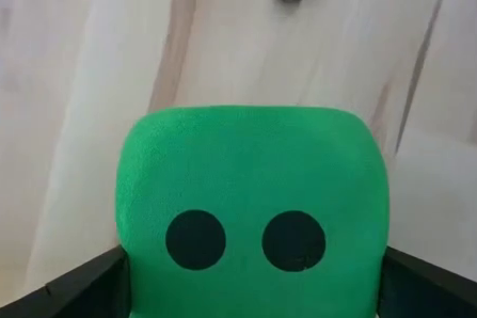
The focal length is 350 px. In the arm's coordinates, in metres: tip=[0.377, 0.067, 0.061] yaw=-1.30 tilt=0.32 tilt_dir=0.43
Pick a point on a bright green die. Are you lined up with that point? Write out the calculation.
Bright green die: at (250, 251)
Going straight down, the gripper lands at: (253, 255)
Error right in the image ~ -0.001 m
Error up in the image ~ 0.004 m
Image right, in the arm's axes = (cos(yaw), sin(yaw)) = (cos(-1.30), sin(-1.30)) = (0.267, -0.964)
Image up, in the arm's axes = (-sin(yaw), cos(yaw)) = (0.964, 0.267)
Move = error right * image right + error up * image up = -0.001 * (0.267, -0.964) + 0.004 * (0.964, 0.267) = (0.004, 0.002) m
Target = tip + move = (0.377, 0.067) + (0.004, 0.002) = (0.381, 0.069) m
Length of the move = sqrt(0.004**2 + 0.002**2) = 0.004 m
Lined up (within 0.02 m)? 0.004 < 0.02, so yes
